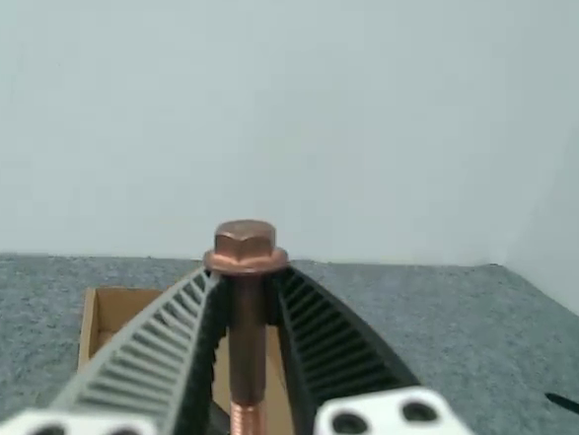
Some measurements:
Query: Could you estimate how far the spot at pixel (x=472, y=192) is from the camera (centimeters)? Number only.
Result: 69.2
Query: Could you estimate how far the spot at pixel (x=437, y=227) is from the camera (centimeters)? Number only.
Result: 70.3
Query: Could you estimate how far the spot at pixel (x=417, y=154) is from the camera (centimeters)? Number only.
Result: 63.5
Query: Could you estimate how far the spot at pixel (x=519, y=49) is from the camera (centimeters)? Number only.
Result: 60.6
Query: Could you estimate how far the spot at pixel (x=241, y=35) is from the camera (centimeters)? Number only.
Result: 50.5
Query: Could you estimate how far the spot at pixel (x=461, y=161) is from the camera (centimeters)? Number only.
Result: 66.1
